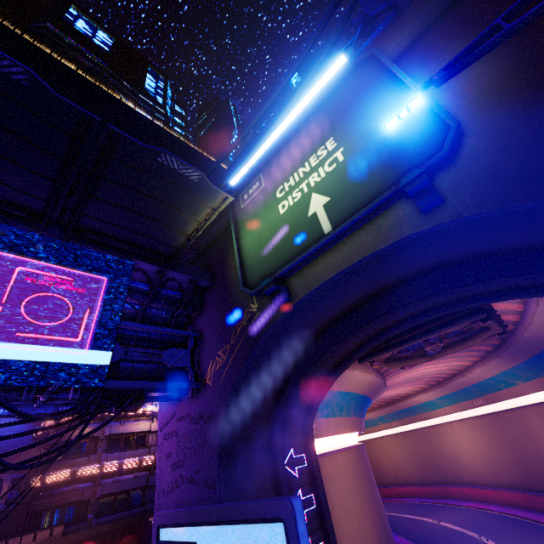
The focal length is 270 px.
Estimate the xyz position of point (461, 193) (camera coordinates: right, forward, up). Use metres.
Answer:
(4.36, 6.24, 1.80)

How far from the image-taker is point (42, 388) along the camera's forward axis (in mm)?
8281

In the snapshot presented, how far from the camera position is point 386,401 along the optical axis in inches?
1538

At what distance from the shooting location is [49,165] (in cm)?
762

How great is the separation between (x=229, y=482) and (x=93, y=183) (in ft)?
34.6

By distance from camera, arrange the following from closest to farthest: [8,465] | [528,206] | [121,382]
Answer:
1. [528,206]
2. [8,465]
3. [121,382]

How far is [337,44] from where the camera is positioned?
1275 inches

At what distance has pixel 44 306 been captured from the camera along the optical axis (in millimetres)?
8086

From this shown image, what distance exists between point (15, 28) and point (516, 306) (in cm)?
10354

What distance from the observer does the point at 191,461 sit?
33.9 feet

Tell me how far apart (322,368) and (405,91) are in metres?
10.3

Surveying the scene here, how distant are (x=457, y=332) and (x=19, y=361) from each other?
1762 cm

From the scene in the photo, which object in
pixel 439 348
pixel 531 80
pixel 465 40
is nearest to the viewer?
pixel 531 80

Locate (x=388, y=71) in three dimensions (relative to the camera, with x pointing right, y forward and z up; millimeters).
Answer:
(3454, 8039, 5916)

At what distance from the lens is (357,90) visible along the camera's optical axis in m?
8.77

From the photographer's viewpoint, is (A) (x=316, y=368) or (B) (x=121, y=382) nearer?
(B) (x=121, y=382)

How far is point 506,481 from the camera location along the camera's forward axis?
27.1 m

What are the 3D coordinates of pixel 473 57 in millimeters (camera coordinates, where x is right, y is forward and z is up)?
(3238, 4363, 3443)

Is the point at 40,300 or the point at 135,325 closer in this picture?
the point at 40,300

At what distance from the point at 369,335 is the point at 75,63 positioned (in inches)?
3912

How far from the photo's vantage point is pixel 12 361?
24.1 ft

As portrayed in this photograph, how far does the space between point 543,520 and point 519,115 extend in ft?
107

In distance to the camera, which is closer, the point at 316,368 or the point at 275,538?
the point at 275,538
